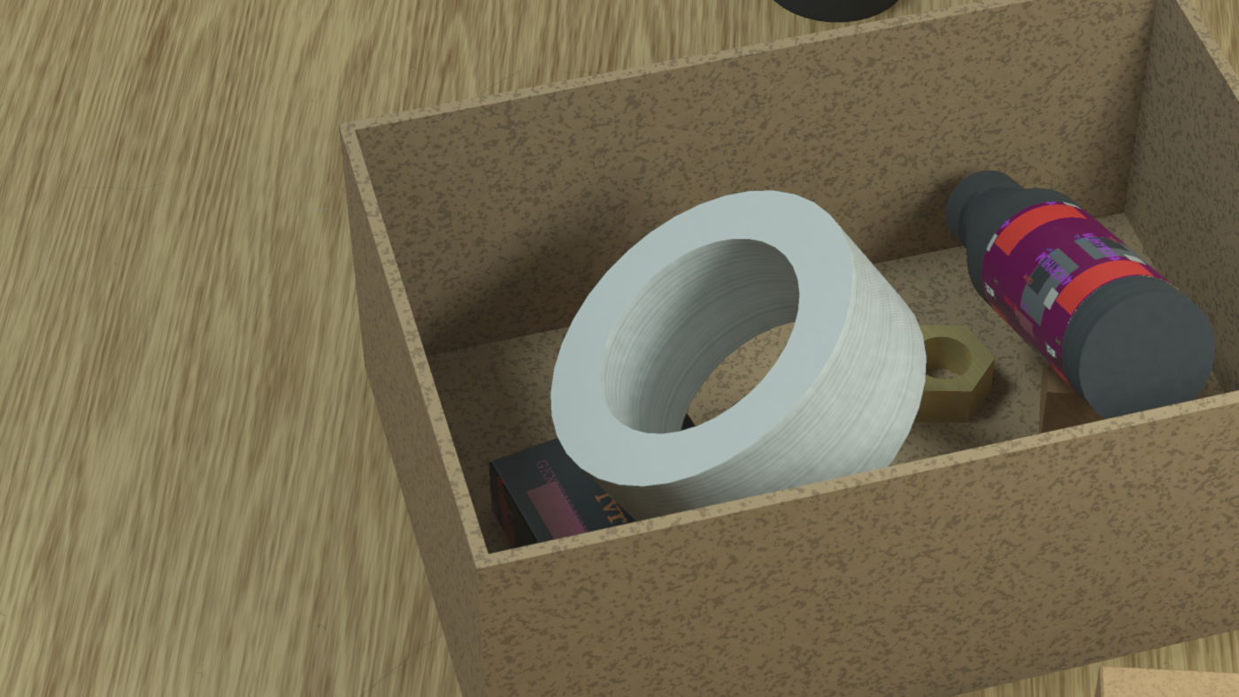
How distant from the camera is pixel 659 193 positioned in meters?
1.07

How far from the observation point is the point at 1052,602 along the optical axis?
0.97m

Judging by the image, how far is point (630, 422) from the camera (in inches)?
38.83

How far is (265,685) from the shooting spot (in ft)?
3.27

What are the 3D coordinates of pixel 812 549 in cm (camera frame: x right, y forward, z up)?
(5.9, 91.4, -6.1)

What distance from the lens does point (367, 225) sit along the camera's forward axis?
3.226 ft

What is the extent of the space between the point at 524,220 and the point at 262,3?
233mm

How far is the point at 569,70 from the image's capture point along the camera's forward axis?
47.48 inches

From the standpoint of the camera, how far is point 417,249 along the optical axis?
41.54 inches

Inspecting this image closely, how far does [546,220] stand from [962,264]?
0.17 m

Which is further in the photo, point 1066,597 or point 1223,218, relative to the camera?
point 1223,218

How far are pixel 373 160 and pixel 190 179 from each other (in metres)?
0.17

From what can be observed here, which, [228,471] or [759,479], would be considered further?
[228,471]

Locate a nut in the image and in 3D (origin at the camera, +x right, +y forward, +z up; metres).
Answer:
(961, 361), at (0.123, 1.080, -0.005)

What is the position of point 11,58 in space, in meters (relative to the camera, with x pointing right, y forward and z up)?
(-0.247, 1.214, 0.118)

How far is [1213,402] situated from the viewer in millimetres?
919

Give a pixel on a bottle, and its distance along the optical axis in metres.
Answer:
[1081, 296], 0.966 metres

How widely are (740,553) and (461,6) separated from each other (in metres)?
0.40

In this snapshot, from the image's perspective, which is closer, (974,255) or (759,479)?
(759,479)
